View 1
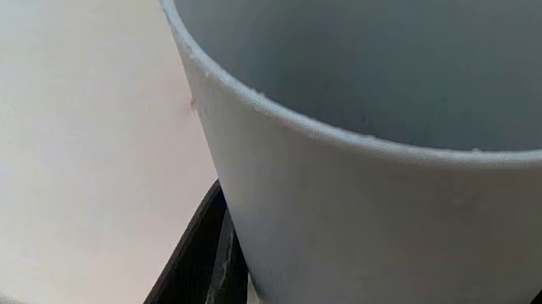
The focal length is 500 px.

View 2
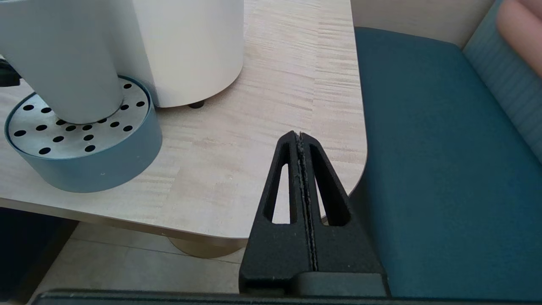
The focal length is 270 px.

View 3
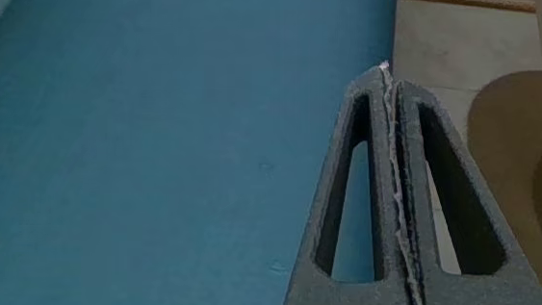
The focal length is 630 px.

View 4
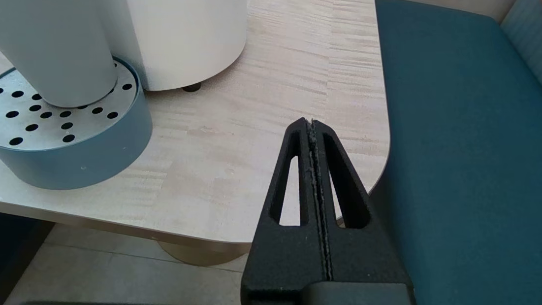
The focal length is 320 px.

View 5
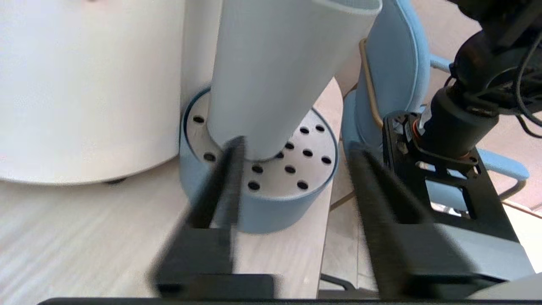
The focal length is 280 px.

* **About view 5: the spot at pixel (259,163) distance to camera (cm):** 19.0
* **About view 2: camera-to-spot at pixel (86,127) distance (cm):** 24.0
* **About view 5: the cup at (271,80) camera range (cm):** 13.8
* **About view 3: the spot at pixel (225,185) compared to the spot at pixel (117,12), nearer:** spot at pixel (225,185)
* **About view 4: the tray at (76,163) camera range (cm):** 23.4
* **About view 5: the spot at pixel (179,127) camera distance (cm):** 19.8
